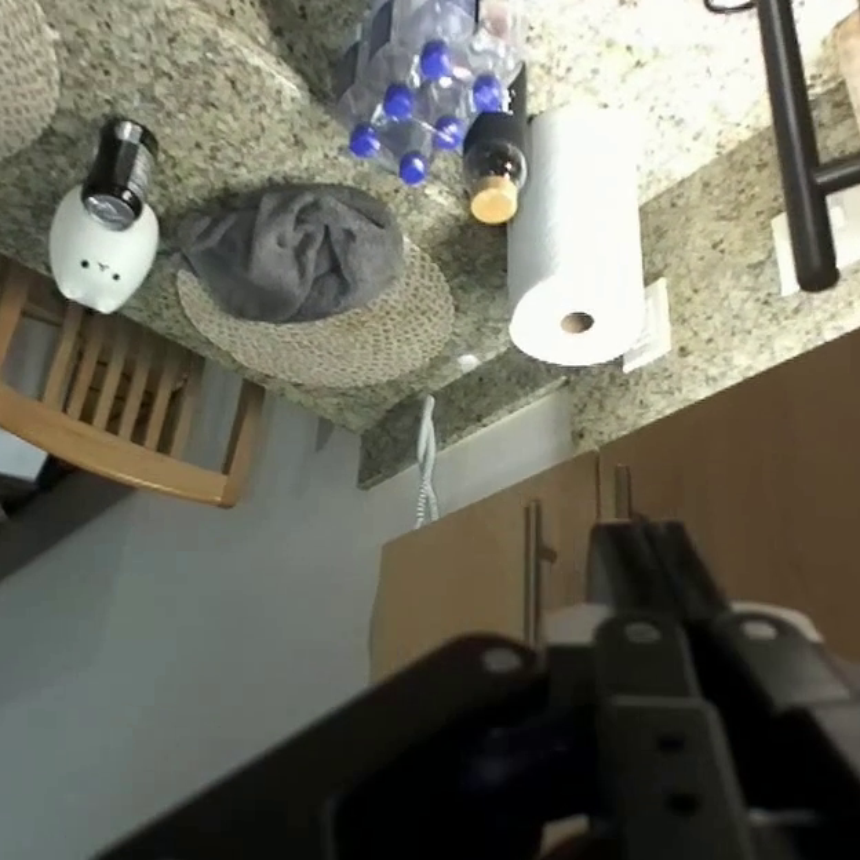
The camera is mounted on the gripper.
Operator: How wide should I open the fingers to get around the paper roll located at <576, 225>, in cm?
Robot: 14.9 cm
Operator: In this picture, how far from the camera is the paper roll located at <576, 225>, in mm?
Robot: 1136 mm
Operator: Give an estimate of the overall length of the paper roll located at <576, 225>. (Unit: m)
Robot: 0.308 m
